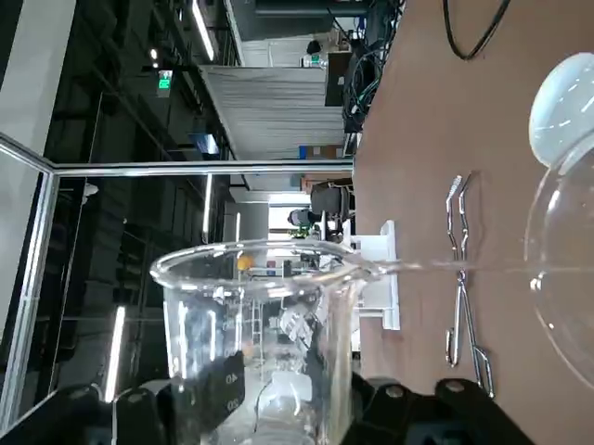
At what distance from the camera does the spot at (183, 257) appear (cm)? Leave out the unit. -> 13.3
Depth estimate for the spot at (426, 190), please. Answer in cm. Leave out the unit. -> 54.2
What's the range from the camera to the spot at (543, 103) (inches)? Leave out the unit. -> 9.3
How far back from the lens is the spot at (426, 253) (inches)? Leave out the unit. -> 21.3
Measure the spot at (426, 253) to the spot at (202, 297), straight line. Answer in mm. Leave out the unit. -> 495
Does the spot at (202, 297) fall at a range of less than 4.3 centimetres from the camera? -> no
